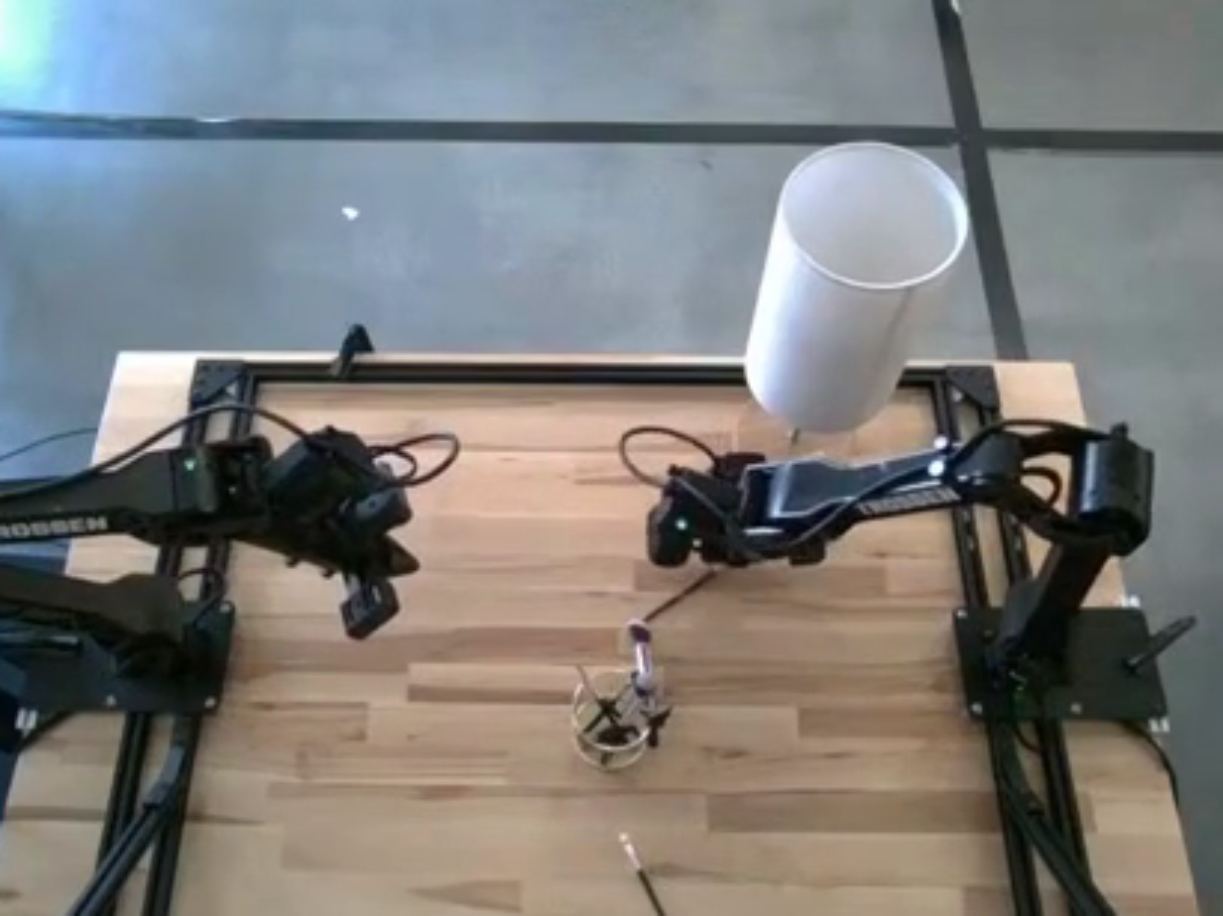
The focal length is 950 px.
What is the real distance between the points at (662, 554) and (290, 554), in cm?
37.9
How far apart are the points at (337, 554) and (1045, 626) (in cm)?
65.6
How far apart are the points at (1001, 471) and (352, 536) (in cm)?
53.2
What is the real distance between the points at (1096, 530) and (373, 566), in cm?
59.2
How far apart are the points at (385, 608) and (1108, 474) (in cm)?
58.1
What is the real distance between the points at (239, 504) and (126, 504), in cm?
9.2
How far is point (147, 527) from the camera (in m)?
0.727
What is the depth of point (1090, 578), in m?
0.789
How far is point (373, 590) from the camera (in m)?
0.832
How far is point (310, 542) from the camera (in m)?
0.822
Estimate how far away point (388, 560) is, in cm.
87.7
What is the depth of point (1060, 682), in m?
0.939
